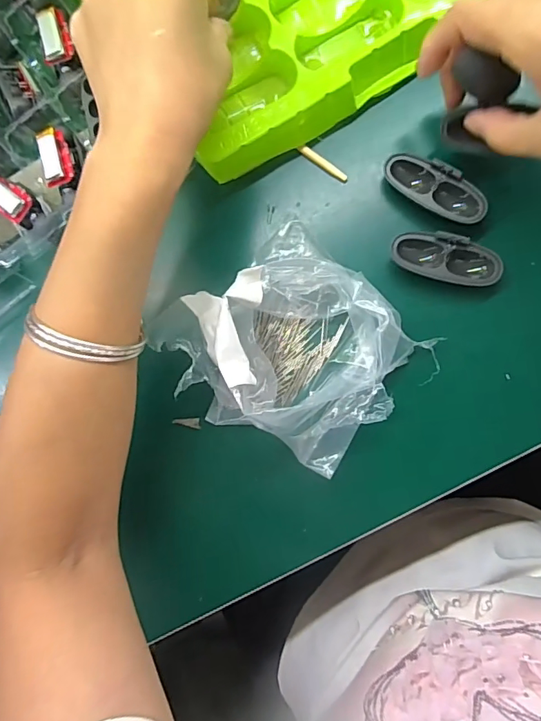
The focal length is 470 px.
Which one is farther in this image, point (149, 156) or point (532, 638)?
point (532, 638)

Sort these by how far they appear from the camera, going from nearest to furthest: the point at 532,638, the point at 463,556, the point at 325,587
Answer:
the point at 532,638 → the point at 463,556 → the point at 325,587

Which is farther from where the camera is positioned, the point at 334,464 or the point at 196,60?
the point at 334,464

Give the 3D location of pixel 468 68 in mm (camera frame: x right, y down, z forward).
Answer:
(105, -155, 241)

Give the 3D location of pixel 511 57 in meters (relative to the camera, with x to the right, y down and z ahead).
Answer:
(0.110, -0.139, 0.208)

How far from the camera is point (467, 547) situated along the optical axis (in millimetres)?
378

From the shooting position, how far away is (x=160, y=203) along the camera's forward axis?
23.5cm

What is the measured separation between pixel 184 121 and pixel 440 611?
334mm

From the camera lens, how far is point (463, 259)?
0.948ft

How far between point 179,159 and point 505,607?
1.050ft

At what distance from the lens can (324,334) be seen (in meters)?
0.312

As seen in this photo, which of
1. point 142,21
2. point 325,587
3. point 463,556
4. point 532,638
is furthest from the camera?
point 325,587

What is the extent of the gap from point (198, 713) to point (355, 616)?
727 mm

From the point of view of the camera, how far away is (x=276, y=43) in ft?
0.930

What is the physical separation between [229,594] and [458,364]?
215 mm

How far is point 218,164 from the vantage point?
0.951 ft

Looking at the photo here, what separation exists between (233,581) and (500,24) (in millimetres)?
340

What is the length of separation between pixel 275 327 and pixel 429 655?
219mm

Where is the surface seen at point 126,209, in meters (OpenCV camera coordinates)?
(-0.068, -0.072, 0.223)

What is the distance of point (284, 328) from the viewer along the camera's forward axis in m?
0.315

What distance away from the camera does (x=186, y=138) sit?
0.229 metres

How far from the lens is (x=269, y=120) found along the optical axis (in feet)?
0.933

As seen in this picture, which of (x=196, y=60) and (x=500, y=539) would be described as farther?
(x=500, y=539)
